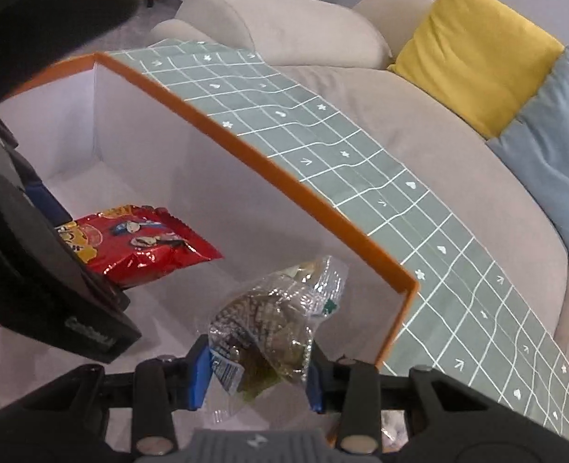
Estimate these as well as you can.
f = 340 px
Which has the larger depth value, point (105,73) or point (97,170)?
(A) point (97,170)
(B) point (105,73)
(A)

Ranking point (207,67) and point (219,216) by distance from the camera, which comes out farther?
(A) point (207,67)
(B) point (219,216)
(A)

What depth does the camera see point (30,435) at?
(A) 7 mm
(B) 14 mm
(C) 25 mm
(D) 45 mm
(D)

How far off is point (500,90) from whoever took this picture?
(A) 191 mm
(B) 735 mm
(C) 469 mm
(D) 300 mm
(B)

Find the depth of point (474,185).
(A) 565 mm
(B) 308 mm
(A)

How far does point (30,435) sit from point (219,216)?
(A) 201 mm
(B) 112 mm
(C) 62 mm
(A)

